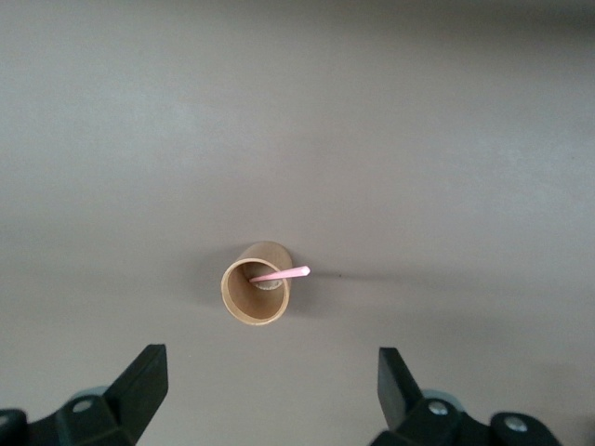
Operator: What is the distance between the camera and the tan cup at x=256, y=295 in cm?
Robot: 50.6cm
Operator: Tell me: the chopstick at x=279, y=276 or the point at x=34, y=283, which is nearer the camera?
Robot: the chopstick at x=279, y=276
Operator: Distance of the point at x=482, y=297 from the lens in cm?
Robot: 54.7cm
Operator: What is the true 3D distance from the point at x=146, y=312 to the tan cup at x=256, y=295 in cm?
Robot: 18.9cm
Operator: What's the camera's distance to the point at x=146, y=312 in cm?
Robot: 55.9cm
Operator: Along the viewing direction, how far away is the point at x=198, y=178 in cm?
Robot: 52.9cm
